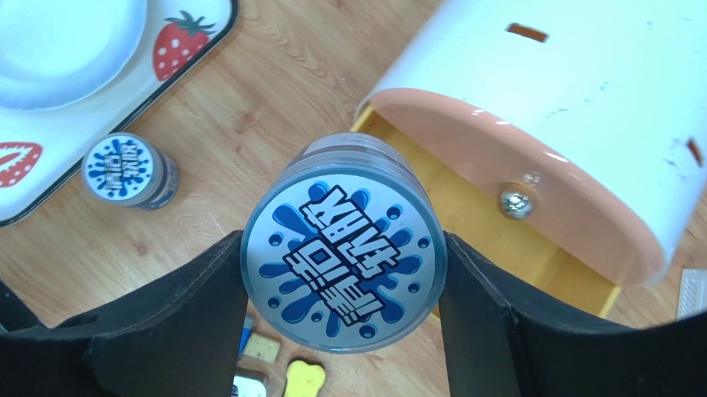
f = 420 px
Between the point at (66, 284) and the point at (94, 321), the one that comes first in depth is the point at (94, 321).
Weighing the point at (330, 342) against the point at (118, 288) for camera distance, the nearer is the point at (330, 342).
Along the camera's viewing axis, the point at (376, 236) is 12.0 cm out.
